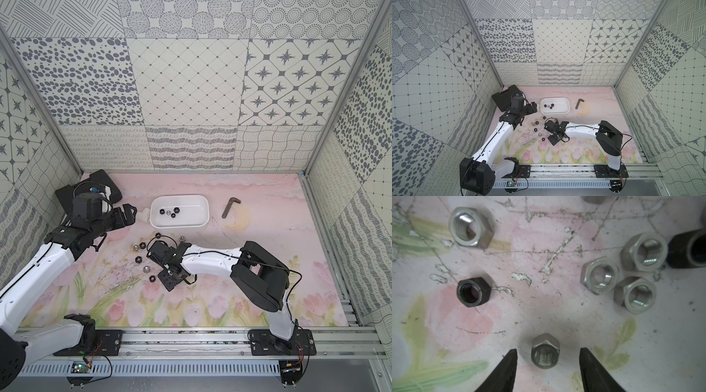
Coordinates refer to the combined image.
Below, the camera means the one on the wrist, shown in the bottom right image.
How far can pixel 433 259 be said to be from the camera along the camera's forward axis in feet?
0.299

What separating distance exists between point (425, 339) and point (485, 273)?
8.6 centimetres

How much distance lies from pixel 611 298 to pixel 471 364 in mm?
143

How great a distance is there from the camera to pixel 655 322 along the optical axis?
95 mm

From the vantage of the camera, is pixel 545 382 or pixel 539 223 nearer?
pixel 539 223

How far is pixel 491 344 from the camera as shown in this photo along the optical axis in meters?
0.103

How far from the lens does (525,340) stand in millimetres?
101

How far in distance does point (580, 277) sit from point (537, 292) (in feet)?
0.122

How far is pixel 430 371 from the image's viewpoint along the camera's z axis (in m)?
0.111

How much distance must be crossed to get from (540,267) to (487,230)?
0.045 meters

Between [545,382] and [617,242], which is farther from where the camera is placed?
[545,382]

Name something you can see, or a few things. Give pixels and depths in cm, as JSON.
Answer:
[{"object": "silver nut", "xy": [545, 354], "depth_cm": 10.0}]

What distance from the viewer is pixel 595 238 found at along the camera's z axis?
8.4 centimetres

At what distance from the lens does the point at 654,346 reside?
0.325 feet

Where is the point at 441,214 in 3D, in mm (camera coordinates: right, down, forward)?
(-82, -56, 85)

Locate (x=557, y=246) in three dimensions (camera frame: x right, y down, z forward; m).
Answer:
(0.008, -0.033, 0.086)

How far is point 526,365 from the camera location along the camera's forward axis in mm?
106
